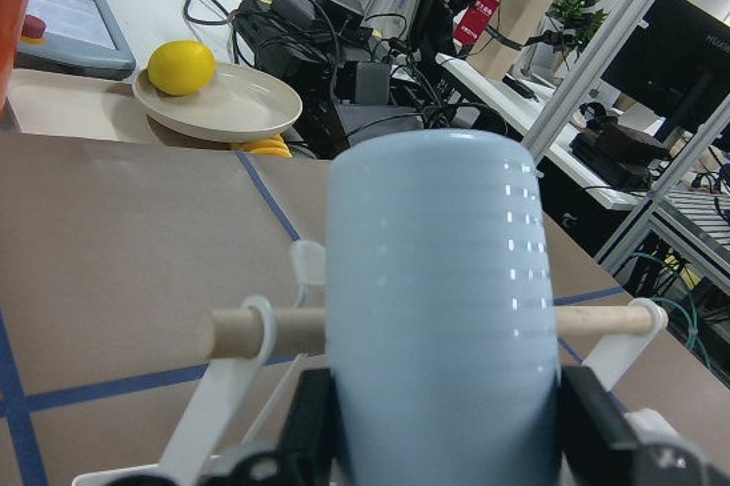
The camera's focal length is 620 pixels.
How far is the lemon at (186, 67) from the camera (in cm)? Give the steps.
Real span ≈ 7.6 cm
Opposite edges: (147, 67), (213, 67)
Span in the image = 213 − 147 = 66 px
Depth = focal length × real span / span in the image = 620 × 7.6 / 66 = 71.4 cm
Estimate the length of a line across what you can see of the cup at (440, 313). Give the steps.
Real span ≈ 5.3 cm
Opposite edges: (327, 316), (552, 311)
Span in the image = √((552 − 327)² + (316 − 311)²) = 225 px
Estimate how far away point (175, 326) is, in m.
0.393
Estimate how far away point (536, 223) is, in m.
0.148
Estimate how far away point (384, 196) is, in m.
0.136
